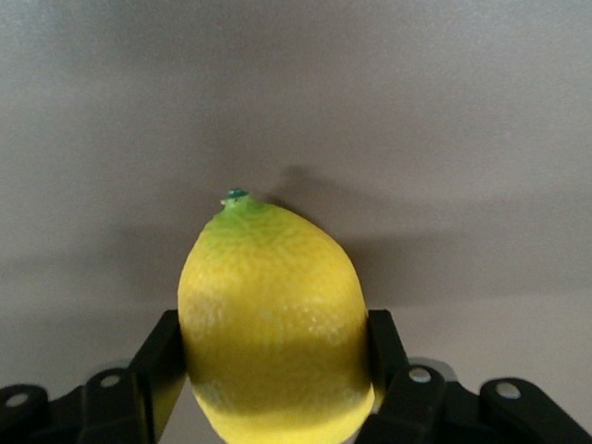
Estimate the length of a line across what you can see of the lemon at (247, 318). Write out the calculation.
Actual size ≈ 5.9 cm
Endpoints: (180, 324), (366, 310)
Apparent size = √((366 - 180)² + (324 - 310)²) = 187 px
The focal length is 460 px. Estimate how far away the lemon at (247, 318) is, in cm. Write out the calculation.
Depth = focal length · actual size / apparent size = 460 · 5.9 / 187 = 14.5 cm
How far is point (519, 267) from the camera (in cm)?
17.6
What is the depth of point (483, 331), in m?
0.189
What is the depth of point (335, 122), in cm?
15.9
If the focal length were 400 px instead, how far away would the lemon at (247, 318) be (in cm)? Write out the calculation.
Depth = focal length · actual size / apparent size = 400 · 5.9 / 187 = 12.6 cm
